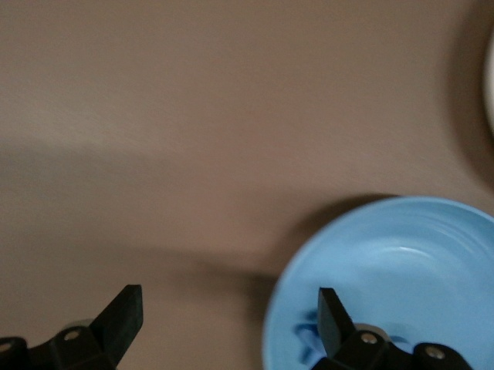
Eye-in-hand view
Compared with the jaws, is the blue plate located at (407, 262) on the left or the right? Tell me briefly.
Easy: right.
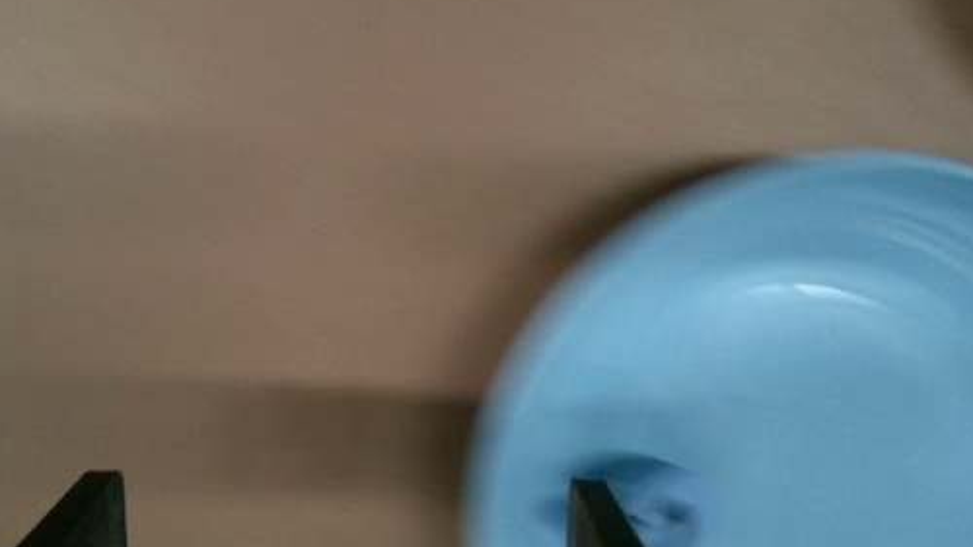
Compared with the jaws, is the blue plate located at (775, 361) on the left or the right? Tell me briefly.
Easy: right.
